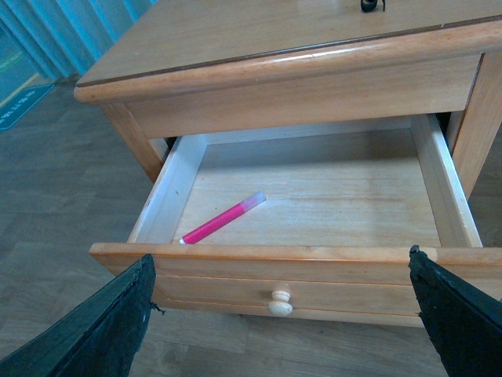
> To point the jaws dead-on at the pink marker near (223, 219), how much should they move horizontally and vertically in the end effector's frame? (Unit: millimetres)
47 millimetres to the left, then 173 millimetres down
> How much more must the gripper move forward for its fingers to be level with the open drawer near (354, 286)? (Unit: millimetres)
117 millimetres
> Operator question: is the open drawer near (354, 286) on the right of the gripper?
Yep
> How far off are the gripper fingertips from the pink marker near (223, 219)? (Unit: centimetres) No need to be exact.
32 centimetres
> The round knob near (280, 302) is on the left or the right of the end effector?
Right
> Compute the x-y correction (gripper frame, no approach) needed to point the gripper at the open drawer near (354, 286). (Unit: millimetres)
81 millimetres to the right, then 136 millimetres down
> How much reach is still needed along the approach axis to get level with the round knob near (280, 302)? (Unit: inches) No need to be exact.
5 inches
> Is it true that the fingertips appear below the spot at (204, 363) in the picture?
Nope
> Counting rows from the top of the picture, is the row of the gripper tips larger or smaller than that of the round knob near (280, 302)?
Smaller
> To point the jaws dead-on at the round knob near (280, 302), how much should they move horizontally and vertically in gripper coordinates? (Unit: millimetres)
18 millimetres to the right, then 163 millimetres down
